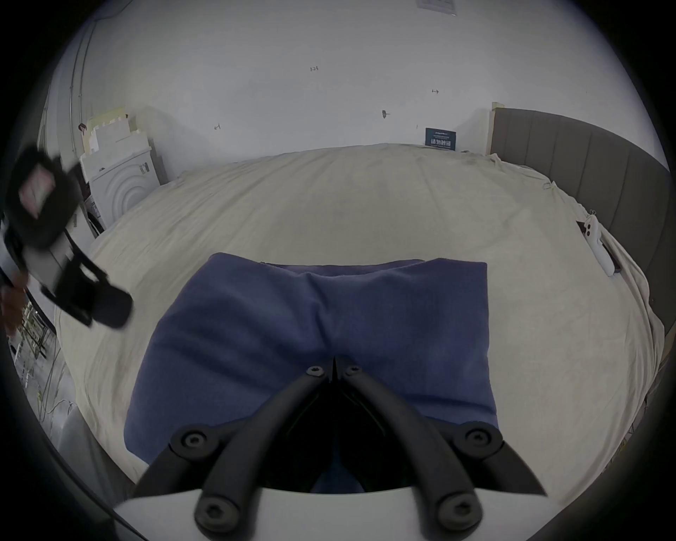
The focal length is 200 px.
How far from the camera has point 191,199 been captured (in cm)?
43.4

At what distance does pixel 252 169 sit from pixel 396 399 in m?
0.75

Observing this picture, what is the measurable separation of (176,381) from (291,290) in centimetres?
11.8

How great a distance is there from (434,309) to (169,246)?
15.02 inches

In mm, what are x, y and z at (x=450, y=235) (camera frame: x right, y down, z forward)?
(140, -44, 222)

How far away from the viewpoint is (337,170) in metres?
0.45

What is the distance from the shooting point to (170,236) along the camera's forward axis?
0.935ft

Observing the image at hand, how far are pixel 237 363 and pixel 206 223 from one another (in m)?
0.28

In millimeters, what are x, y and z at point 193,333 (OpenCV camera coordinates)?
(-115, 49, 127)

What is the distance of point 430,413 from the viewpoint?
93mm

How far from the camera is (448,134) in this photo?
2.610 feet

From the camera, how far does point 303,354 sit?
0.408ft

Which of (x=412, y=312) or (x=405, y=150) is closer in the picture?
(x=412, y=312)

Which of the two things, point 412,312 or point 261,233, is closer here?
point 412,312

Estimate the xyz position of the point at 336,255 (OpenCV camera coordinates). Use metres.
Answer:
(-0.002, -0.016, 0.210)

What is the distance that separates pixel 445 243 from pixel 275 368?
0.697ft

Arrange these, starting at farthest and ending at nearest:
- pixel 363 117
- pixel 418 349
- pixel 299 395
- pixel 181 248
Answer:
pixel 363 117 → pixel 181 248 → pixel 418 349 → pixel 299 395

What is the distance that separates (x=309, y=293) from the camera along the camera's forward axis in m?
0.14

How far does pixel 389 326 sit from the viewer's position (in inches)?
4.97

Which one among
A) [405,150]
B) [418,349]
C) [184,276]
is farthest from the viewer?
[405,150]

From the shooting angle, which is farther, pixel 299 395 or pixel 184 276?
pixel 184 276

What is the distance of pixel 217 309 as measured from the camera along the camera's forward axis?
13.9 centimetres

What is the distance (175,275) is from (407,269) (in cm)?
26.9
